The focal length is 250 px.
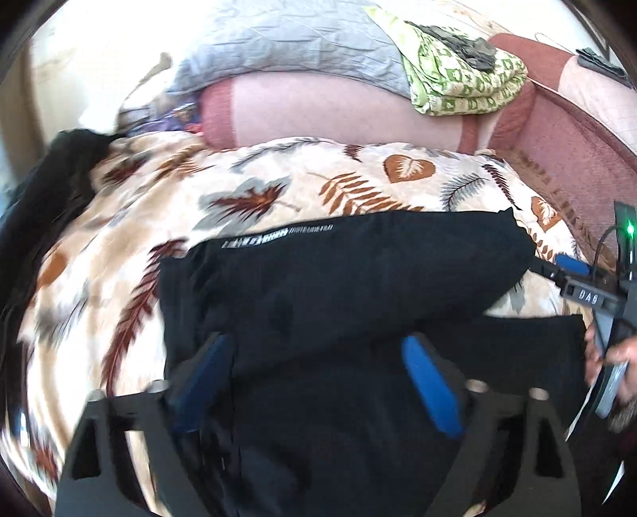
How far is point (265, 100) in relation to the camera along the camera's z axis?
461mm

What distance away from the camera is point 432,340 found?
0.673 ft

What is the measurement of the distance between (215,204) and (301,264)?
7.05 inches

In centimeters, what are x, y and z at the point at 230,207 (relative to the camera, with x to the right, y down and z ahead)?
(-12.4, -8.5, 32.9)

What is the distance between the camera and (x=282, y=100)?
0.47 metres

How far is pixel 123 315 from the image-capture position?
200mm

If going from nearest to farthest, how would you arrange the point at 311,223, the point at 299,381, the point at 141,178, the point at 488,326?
1. the point at 299,381
2. the point at 488,326
3. the point at 311,223
4. the point at 141,178

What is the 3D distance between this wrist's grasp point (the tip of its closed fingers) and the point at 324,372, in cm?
6.6

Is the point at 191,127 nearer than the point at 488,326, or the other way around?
the point at 488,326

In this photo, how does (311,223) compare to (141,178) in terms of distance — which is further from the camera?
(141,178)

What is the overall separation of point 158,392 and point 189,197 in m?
0.35

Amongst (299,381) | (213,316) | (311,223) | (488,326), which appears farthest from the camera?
(311,223)

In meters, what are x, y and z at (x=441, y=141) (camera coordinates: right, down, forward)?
(0.349, -0.352, 0.560)

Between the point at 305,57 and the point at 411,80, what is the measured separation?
0.816 ft

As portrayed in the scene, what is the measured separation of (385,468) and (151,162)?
2.023 feet

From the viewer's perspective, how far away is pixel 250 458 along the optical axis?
0.13m

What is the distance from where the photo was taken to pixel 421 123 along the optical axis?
52.1 cm

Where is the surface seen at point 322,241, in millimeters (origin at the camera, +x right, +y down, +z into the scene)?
(6, -30, 282)

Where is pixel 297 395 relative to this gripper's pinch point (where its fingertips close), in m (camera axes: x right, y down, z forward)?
(-0.015, 0.061, 0.034)

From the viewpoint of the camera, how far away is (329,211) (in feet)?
1.10

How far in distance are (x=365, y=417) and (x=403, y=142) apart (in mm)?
623

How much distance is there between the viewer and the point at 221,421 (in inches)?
5.54

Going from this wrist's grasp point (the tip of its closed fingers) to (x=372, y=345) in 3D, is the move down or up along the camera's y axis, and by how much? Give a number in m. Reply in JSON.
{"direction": "down", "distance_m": 0.031}

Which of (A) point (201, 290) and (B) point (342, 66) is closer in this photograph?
(A) point (201, 290)

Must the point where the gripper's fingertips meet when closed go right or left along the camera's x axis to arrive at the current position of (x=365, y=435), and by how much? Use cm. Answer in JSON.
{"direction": "right", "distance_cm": 3.6}

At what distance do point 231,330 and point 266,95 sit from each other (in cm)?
52.3

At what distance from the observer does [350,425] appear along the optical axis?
0.15m
